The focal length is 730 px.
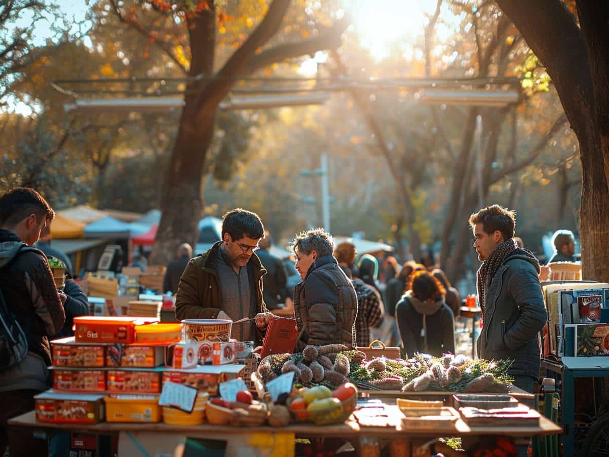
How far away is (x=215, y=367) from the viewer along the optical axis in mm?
4088

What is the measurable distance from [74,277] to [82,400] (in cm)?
666

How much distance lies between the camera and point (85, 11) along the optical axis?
10245 mm

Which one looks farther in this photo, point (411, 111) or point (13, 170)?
point (411, 111)

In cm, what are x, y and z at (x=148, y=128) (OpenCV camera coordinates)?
(-580, -373, 2710)

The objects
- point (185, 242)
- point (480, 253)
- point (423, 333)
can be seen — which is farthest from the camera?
point (185, 242)

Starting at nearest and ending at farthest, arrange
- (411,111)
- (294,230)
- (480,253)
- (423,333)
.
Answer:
(480,253)
(423,333)
(411,111)
(294,230)

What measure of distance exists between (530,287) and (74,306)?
3.13 metres

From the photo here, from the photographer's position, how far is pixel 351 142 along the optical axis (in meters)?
38.8

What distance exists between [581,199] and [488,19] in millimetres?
7021

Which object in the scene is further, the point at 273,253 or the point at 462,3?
the point at 273,253

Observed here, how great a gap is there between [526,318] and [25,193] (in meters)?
3.34

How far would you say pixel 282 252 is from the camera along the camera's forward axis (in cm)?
2032

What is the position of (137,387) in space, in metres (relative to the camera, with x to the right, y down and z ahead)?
(-0.90, 0.86, 3.93)

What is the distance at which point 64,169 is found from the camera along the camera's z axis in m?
14.5

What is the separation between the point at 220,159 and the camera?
29.2m

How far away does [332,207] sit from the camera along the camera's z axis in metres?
60.3

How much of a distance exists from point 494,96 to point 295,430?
850cm

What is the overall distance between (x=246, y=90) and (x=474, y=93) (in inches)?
155

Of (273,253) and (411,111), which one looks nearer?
(273,253)

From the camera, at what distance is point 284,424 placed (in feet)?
12.6

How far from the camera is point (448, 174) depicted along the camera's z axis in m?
33.5

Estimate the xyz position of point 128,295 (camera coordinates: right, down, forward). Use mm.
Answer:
(-2691, 1026, 11147)
